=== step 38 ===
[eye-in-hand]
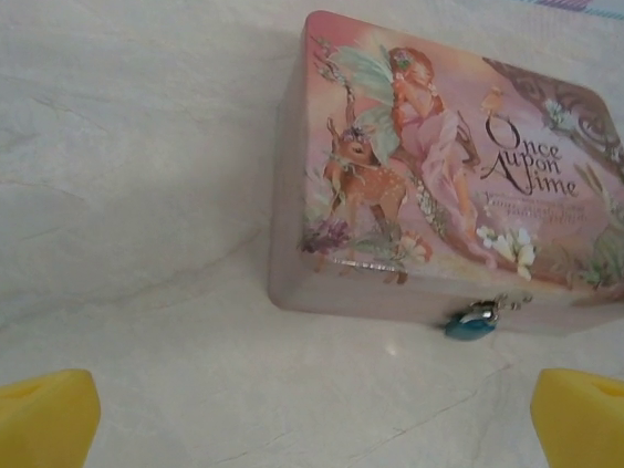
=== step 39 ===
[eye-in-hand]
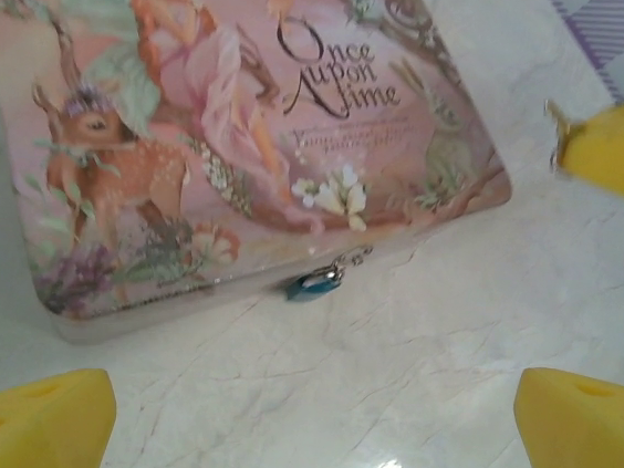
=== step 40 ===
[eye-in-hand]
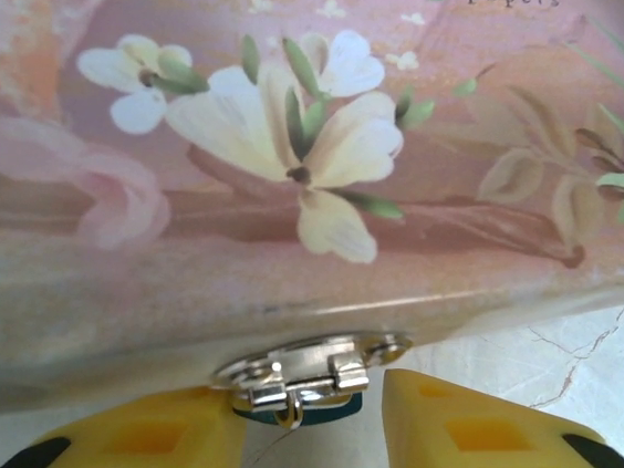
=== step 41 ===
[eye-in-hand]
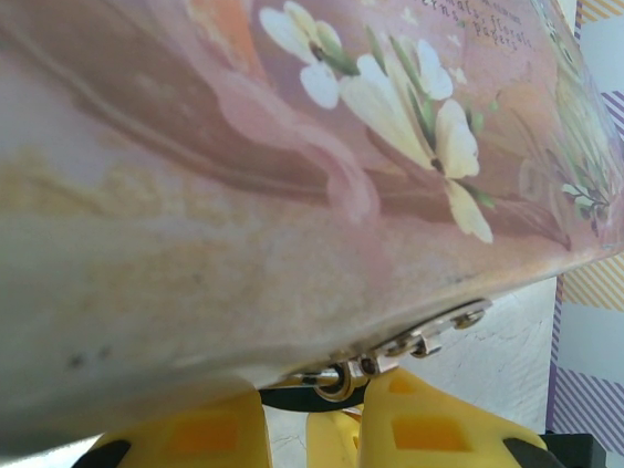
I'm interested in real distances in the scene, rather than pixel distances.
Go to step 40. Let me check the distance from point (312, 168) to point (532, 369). 0.120 m
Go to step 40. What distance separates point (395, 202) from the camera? 0.063 m
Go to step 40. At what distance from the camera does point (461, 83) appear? 0.074 m
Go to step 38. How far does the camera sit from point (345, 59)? 0.262 m
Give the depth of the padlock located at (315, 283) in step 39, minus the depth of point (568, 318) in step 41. -0.340 m
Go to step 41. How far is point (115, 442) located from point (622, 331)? 0.616 m
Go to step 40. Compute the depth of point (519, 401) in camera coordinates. 0.137 m
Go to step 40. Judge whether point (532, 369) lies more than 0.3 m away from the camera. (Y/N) N
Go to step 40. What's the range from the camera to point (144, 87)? 0.064 m
